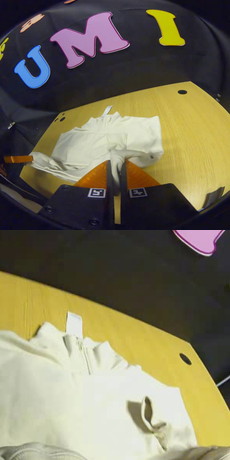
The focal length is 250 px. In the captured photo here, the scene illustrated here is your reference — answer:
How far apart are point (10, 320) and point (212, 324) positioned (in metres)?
0.654

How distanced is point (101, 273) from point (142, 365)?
28.0cm

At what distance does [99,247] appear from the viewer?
548 mm

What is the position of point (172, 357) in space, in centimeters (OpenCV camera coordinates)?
(18.6, 3.9, 77.2)

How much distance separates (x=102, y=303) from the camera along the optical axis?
2.391ft

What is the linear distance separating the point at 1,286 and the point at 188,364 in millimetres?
627

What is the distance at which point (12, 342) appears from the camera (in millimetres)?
389

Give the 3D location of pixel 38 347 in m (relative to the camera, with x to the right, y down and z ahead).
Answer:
(-0.132, 0.004, 0.413)

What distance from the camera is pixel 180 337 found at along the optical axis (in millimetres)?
895

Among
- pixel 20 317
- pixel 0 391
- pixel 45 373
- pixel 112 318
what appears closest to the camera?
pixel 0 391

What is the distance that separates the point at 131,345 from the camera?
26.23 inches

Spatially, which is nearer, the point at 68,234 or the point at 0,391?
the point at 0,391

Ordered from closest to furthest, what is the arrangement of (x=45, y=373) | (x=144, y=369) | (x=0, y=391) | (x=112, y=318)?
(x=0, y=391) < (x=45, y=373) < (x=144, y=369) < (x=112, y=318)

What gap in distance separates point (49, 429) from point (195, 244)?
551 millimetres

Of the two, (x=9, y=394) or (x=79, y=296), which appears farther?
(x=79, y=296)

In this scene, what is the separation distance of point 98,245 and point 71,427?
455 millimetres

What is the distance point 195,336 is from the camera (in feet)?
2.817

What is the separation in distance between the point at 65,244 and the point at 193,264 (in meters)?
0.321

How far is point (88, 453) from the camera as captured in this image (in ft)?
0.979

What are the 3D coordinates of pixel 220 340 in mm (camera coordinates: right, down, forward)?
(416, -30, 896)

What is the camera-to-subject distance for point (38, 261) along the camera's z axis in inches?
22.44

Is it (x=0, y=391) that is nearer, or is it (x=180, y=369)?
(x=0, y=391)

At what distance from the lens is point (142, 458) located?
1.149ft
